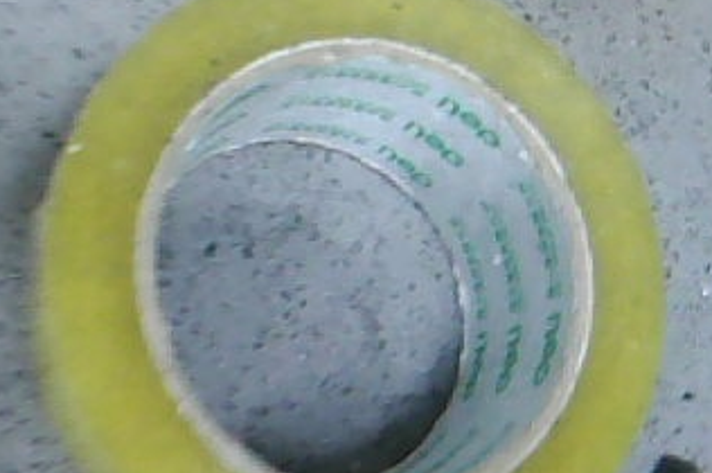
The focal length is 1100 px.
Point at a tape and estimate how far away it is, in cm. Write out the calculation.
Position in the image: (384, 64)
Endpoints: (56, 169), (650, 400)
Span in the image = √((650 - 56)² + (400 - 169)²) = 637 px
Real span ≈ 10.9 cm
Distance = focal length · real span / span in the image = 1100 · 10.9 / 637 = 18.8 cm
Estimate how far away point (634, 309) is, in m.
0.20
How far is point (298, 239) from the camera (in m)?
0.24
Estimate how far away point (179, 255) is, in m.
0.23
